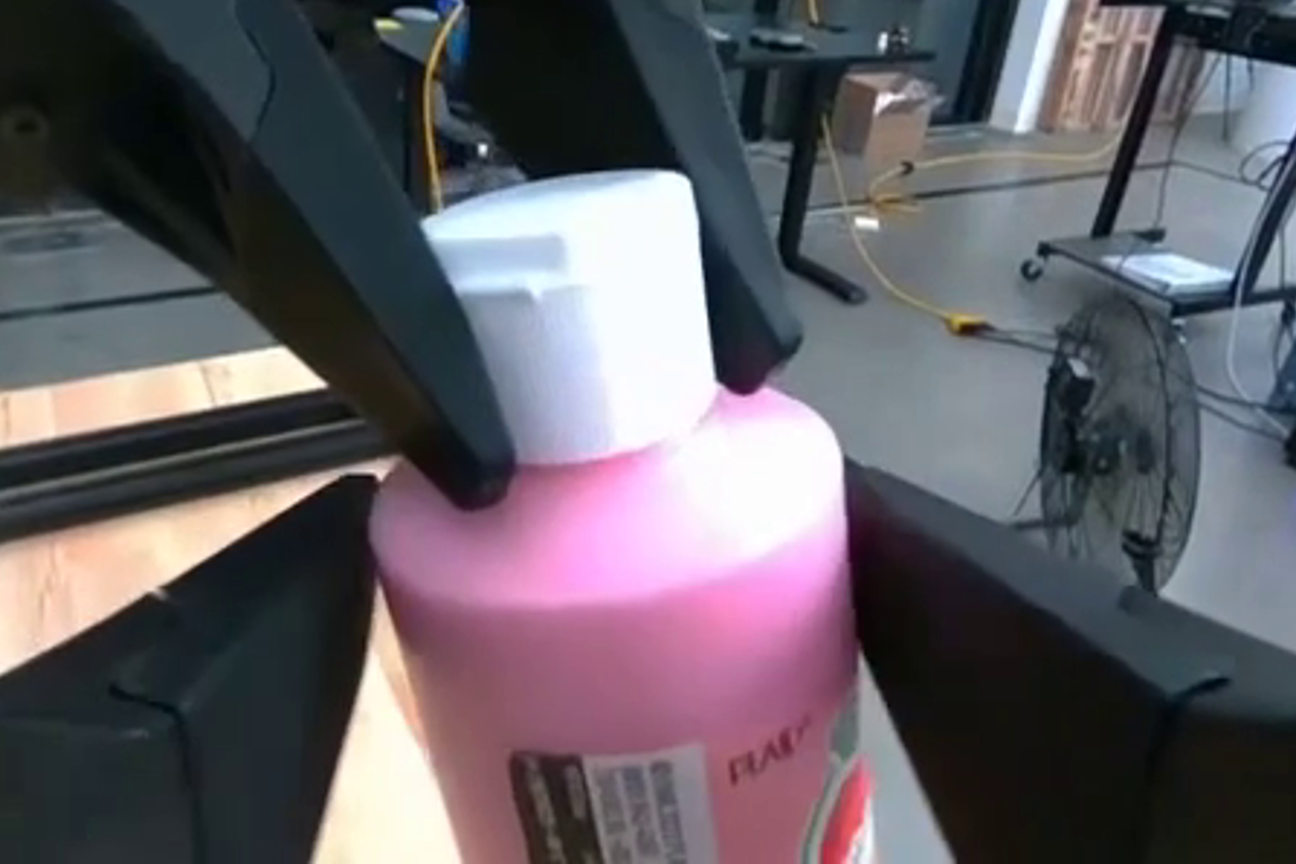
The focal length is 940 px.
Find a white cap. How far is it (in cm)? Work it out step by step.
Pixel: (569, 256)
Endpoints: (477, 340), (703, 290)
Size in the image = sqrt((703 - 477)^2 + (340 - 290)^2) = 231 px
Actual size: about 2.2 cm
Depth = focal length * actual size / size in the image = 940 * 2.2 / 231 = 9.0 cm
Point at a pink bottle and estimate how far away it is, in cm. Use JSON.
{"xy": [621, 607], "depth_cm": 8.0}
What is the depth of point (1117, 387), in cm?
161.2
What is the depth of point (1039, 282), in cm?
320.7
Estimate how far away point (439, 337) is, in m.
0.083
